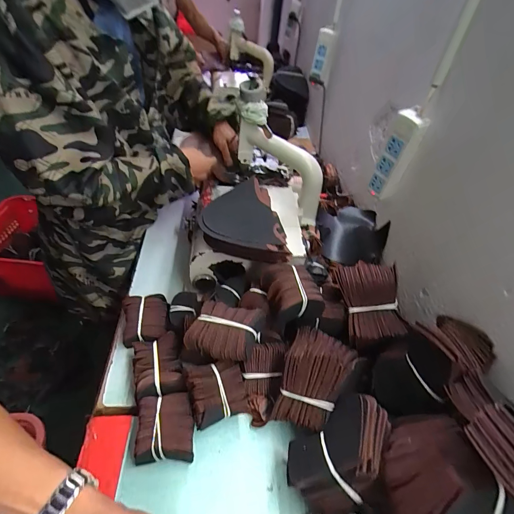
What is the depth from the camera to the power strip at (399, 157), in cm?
62.3
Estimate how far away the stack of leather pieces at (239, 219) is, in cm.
58.9
